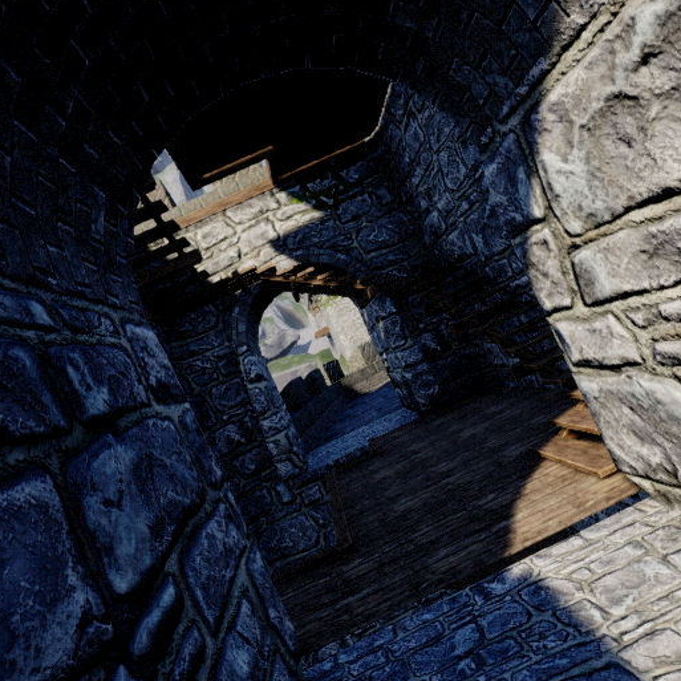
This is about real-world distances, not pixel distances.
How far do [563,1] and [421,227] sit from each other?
7.06 metres

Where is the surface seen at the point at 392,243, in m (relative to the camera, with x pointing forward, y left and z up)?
(9.42, -1.10, 2.07)

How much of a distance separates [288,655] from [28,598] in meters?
2.21

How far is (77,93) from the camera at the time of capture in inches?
87.4

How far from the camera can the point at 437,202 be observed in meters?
8.09

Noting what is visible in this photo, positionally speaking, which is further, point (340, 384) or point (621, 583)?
point (340, 384)

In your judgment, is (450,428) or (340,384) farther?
(340,384)

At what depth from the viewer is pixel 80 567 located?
126 cm

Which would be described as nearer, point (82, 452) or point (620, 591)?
point (82, 452)

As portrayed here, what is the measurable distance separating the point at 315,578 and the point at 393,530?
37.8 inches

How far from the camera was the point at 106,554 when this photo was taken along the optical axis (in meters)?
1.41

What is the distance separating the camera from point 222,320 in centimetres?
901

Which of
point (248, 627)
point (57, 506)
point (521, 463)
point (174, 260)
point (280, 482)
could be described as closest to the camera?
point (57, 506)

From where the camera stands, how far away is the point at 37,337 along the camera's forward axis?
1626 mm

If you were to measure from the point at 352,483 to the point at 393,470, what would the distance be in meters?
0.74

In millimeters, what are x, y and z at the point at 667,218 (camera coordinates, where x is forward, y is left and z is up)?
(2147, -1562, 578)

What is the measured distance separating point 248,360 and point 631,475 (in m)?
6.94

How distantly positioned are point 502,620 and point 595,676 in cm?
65

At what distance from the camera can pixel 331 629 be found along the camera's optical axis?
322cm

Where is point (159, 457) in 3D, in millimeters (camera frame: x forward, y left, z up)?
(2188, 965, -625)

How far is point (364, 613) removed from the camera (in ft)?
10.7

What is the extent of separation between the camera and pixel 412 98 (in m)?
7.37

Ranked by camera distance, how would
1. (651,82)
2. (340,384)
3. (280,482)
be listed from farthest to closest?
(340,384) → (280,482) → (651,82)
